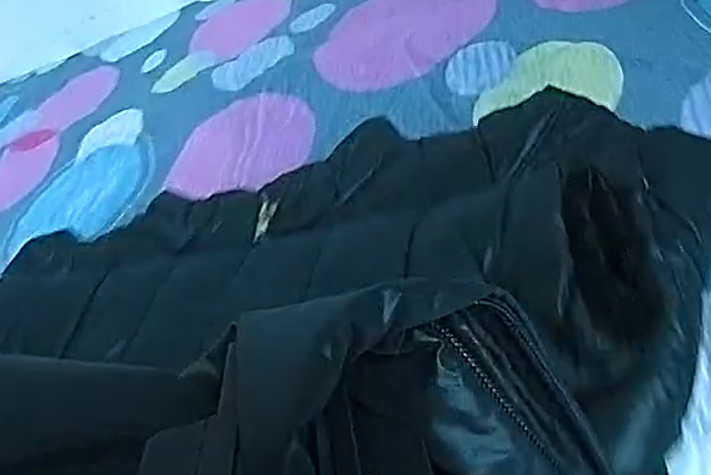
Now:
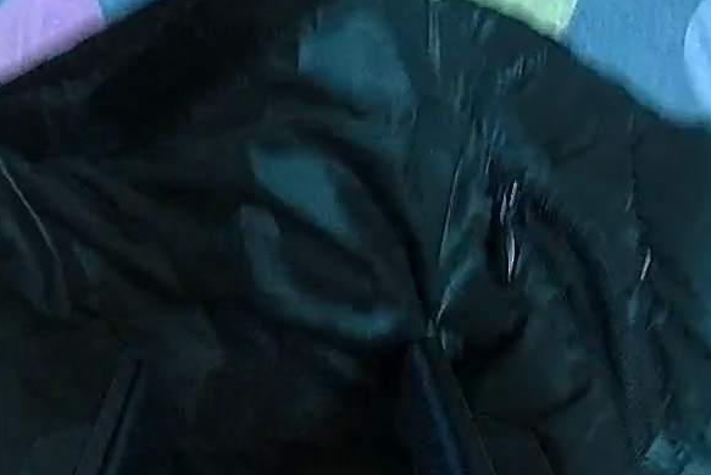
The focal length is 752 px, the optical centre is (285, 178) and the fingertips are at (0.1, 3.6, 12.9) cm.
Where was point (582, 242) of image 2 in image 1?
[618, 193]
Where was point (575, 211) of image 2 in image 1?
[614, 181]
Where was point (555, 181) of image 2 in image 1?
[604, 169]
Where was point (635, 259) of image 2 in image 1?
[641, 181]
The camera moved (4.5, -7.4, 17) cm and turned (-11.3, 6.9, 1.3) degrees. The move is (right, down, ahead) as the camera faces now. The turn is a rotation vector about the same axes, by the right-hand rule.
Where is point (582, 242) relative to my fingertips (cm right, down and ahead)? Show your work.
Match in image 1: (618, 193)
Lens distortion: large, but it mostly cancels out here
Corrected for the turn = (618, 193) rotated by (11.3, -6.9, -1.3) degrees = (517, 39)
Shift in y = 39 - 242 = -203 px
Pixels from centre = 39 - 178 = -139 px
Depth = (focal length · move down - pixels from centre · move ahead) / shift = (752 · (-7.4) - (-139) · 17) / (-203) = (-5564.8 - (-2363)) / (-203) = -3201.8 / (-203) = 15.8 cm
Right of the camera ≈ 6.6 cm
Down from the camera ≈ 1.4 cm
Offset = (right, down, depth) - fingertips = (6.6, 1.4, 15.8) - (0.1, 3.6, 12.9) = (6.5, -2.2, 2.9) cm
Would the fingertips close on that exact spot? no
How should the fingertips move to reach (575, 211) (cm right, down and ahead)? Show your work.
Match in image 1: (614, 181)
Lens distortion: large, but it mostly cancels out here
Corrected for the turn = (614, 181) rotated by (11.3, -6.9, -1.3) degrees = (514, 28)
Shift in y = 28 - 211 = -183 px
Pixels from centre = 28 - 178 = -150 px
Depth = (focal length · move down - pixels from centre · move ahead) / shift = (752 · (-7.4) - (-150) · 17) / (-183) = (-5564.8 - (-2550)) / (-183) = -3014.8 / (-183) = 16.5 cm
Right of the camera ≈ 6.7 cm
Down from the camera ≈ 0.8 cm
Offset = (right, down, depth) - fingertips = (6.7, 0.8, 16.5) - (0.1, 3.6, 12.9) = (6.6, -2.8, 3.6) cm
Would the fingertips close on that exact spot? no
